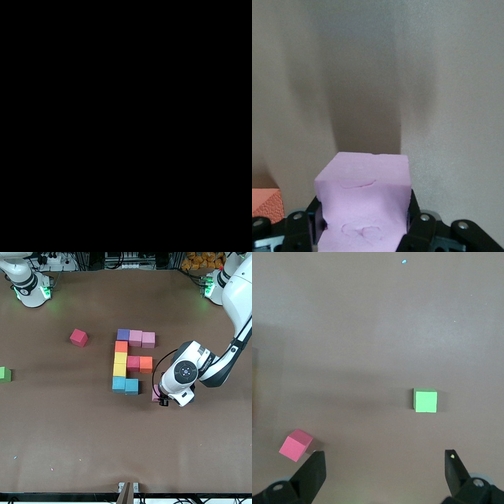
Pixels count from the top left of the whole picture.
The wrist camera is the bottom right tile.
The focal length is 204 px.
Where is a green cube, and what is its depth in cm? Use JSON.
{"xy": [425, 400], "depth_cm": 56.9}
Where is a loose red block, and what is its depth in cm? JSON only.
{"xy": [296, 444], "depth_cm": 59.2}
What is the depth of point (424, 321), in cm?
59.5
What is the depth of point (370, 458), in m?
0.658
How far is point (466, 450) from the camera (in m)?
0.651
